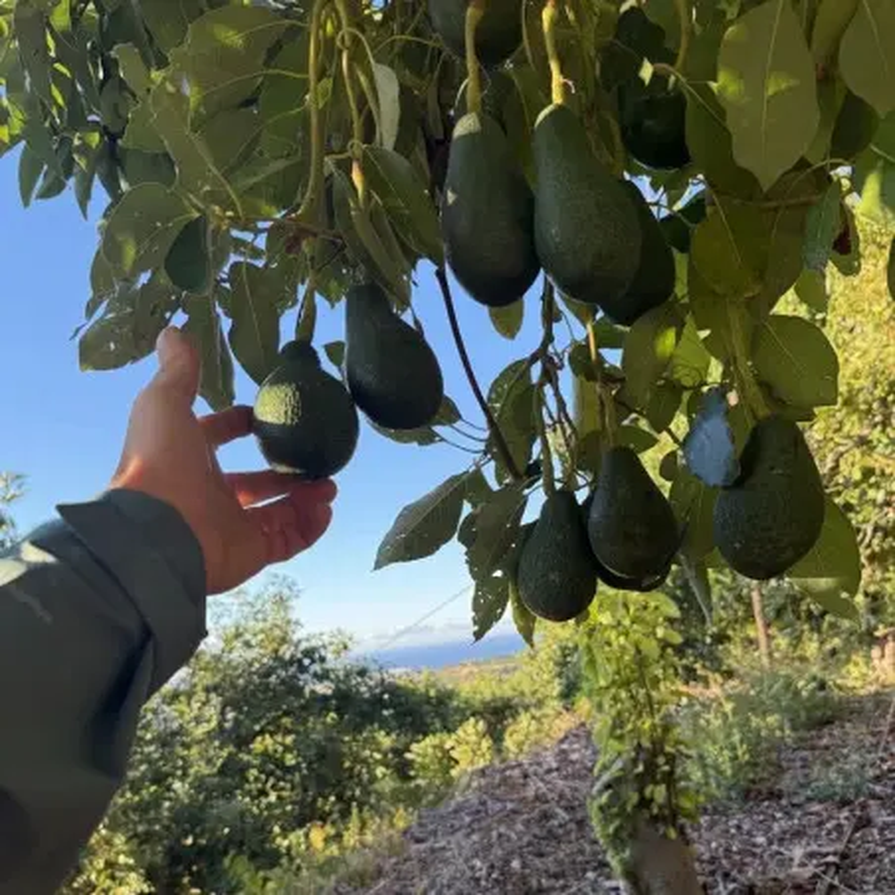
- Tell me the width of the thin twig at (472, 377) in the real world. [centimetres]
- 0.6 centimeters
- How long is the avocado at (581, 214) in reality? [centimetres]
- 11.5 centimeters
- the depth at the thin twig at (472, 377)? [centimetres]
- 119.6 centimeters
